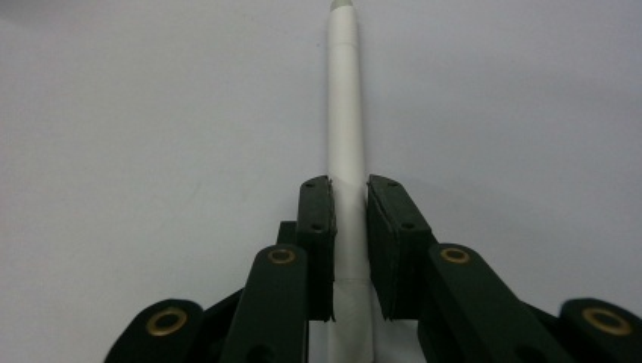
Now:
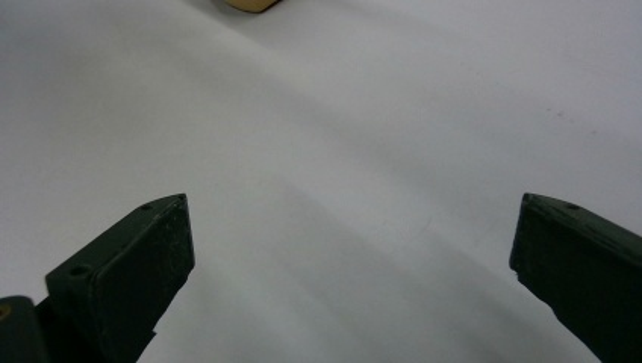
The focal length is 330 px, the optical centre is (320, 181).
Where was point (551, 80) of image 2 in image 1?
[321, 14]
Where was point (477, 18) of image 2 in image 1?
out of view
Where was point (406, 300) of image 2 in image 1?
[175, 273]
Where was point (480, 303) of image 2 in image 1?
[248, 256]
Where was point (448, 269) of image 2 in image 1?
[218, 231]
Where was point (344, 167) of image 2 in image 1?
[110, 147]
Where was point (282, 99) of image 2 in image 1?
[39, 83]
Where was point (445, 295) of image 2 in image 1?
[214, 258]
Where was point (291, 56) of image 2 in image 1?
[49, 31]
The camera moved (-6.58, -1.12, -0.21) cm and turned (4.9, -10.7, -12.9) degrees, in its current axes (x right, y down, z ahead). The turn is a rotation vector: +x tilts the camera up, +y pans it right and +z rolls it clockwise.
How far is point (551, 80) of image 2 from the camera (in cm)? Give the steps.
Same point in image 1: (321, 14)
Lens distortion: small
With the camera's turn undone = (321, 14) rotated by (-4.9, 10.7, 12.9) degrees = (416, 55)
Disparity in x = 416 − 551 = -135 px
Pixels from centre = 416 − 320 = 96 px
Depth = (focal length × move right − pixels from centre × move ahead) ÷ disparity = (330 × (-6.58) − 96 × (-0.21)) ÷ (-135) = (-2171.4 − (-20.16)) ÷ (-135) = -2151.24 ÷ (-135) = 15.9 cm
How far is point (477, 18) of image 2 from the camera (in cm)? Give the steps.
Same point in image 1: out of view, so can't triangulate
Depth ≈ 18.5 cm
